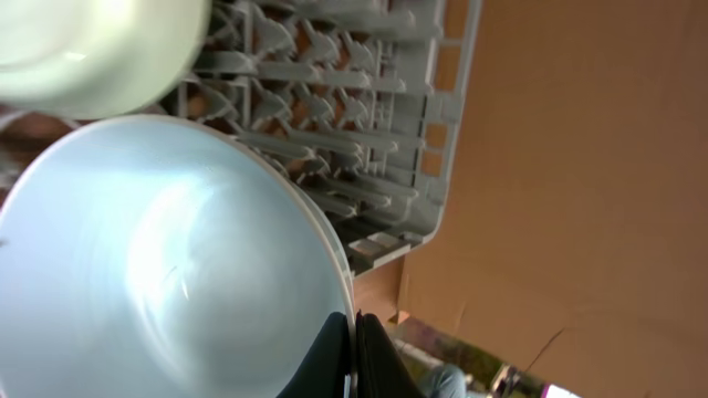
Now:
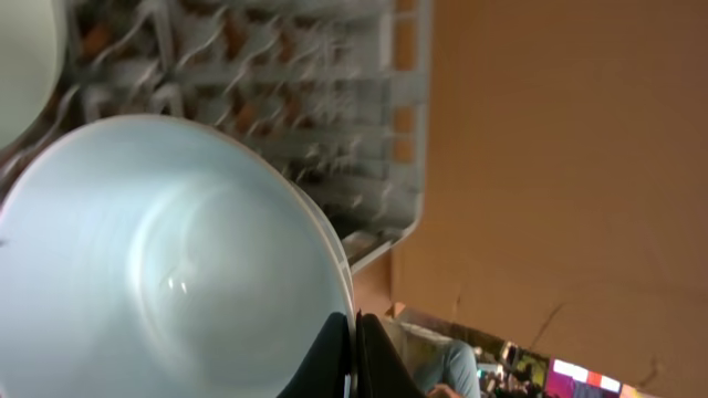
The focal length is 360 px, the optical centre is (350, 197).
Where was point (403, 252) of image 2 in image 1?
[415, 262]
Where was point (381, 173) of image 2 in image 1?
[408, 181]
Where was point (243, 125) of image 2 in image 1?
[295, 120]
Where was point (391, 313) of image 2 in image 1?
[394, 320]
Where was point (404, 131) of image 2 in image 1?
[435, 145]
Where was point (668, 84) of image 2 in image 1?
[686, 134]
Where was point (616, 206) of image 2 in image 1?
[625, 241]
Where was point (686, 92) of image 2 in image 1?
[702, 143]
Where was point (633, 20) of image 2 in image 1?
[659, 72]
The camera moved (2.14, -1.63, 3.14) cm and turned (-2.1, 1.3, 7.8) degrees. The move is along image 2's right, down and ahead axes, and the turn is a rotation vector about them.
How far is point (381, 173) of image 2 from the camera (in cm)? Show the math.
In image 1: (408, 181)
Lens distortion: small
Without the rotation = (408, 181) rotated by (2.1, -1.3, -7.8) degrees = (396, 161)
Shift in x = 396 - 381 = 15 px
Pixels from centre = 396 - 350 = 46 px
Depth = (focal length * move right - pixels from centre * move ahead) / shift = (360 * 2.14 - 46 * 3.14) / 15 = (770.4 - 144.44) / 15 = 625.96 / 15 = 41.7 cm
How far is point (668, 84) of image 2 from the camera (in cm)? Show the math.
In image 1: (686, 134)
Lens distortion: small
Without the rotation = (686, 134) rotated by (2.1, -1.3, -7.8) degrees = (662, 78)
Shift in x = 662 - 668 = -6 px, too small to triangulate
Depth: about 32.4 cm
